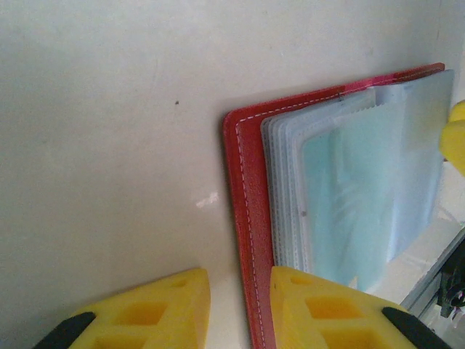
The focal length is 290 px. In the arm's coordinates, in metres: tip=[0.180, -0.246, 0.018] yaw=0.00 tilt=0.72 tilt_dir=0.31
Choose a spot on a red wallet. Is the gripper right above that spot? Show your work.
Red wallet: at (241, 123)
Spot straight below the gripper: (228, 274)
Error right in the picture ≈ 0.003 m
Error up in the picture ≈ 0.050 m
Picture right, in the arm's axes = (cos(yaw), sin(yaw)) = (cos(0.00), sin(0.00)) = (1.000, 0.000)
Picture up, in the arm's axes = (-sin(yaw), cos(yaw)) = (0.000, 1.000)
Move = error right × picture right + error up × picture up = 0.003 × (1.000, 0.000) + 0.050 × (0.000, 1.000) = (0.003, 0.050) m
New position = tip + move = (0.180, -0.246) + (0.003, 0.050) = (0.183, -0.196) m
Distance to move = √(0.003² + 0.050²) = 0.050 m
Lined up (within 0.02 m)? 0.050 ≥ 0.02, so no
